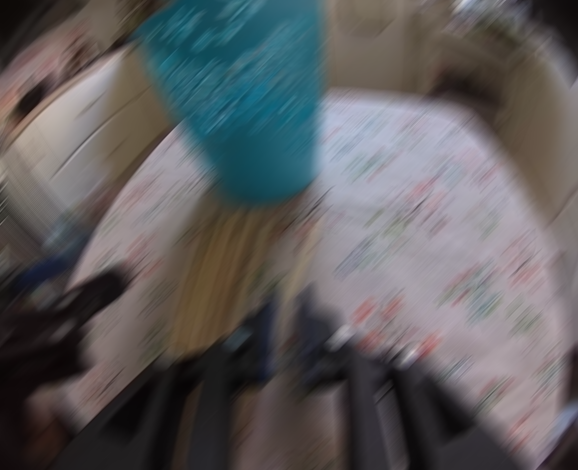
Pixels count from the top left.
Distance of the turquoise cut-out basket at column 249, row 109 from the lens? Estimated at 0.105 meters.
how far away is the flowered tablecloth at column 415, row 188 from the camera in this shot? I'd say 0.168 meters.
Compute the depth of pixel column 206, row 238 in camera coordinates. It's 0.167 meters away.
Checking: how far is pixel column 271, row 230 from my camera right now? Depth: 0.163 meters.
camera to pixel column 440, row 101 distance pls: It's 0.503 meters away.
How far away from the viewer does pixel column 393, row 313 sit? It's roughly 0.116 meters from the lens.
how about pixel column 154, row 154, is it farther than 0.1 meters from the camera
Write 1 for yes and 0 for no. 1
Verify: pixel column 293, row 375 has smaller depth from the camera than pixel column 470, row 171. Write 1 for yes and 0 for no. 1
